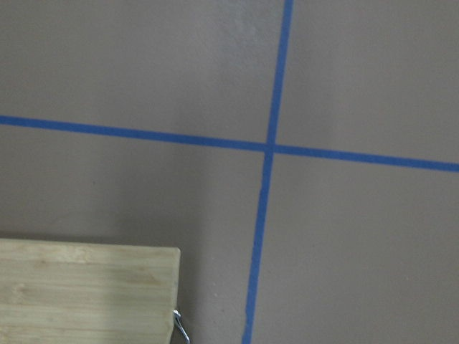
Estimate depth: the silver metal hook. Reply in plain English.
Somewhere near 13.8 inches.

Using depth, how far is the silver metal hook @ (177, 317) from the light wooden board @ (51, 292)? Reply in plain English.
Just about 5.3 inches.

